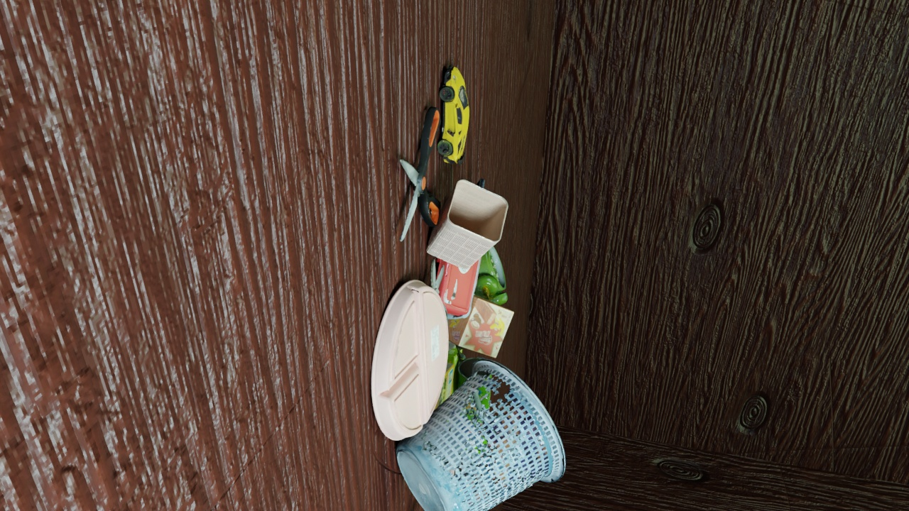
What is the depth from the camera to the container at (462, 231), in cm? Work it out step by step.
Opposite edges: (489, 190), (454, 265)
True size across the view ≈ 13.1 cm
Size in pixels = √((489 - 454)² + (265 - 190)²) = 83 px
Focal length ≈ 650 px
Depth = focal length · true size / size in pixels = 650 · 13.1 / 83 = 102.6 cm
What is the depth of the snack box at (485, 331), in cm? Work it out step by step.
Opposite edges: (448, 320), (503, 341)
True size across the view ≈ 10.8 cm
Size in pixels = √((503 - 448)² + (341 - 320)²) = 59 px
Depth = focal length · true size / size in pixels = 650 · 10.8 / 59 = 119.0 cm
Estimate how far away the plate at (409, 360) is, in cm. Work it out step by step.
Opposite edges: (420, 280), (400, 440)
True size across the view ≈ 23.2 cm
Size in pixels = √((420 - 400)² + (440 - 280)²) = 161 px
Depth = focal length · true size / size in pixels = 650 · 23.2 / 161 = 93.7 cm
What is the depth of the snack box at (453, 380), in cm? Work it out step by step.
Opposite edges: (451, 344), (438, 409)
True size across the view ≈ 13.5 cm
Size in pixels = √((451 - 438)² + (409 - 344)²) = 66 px
Depth = focal length · true size / size in pixels = 650 · 13.5 / 66 = 133.0 cm
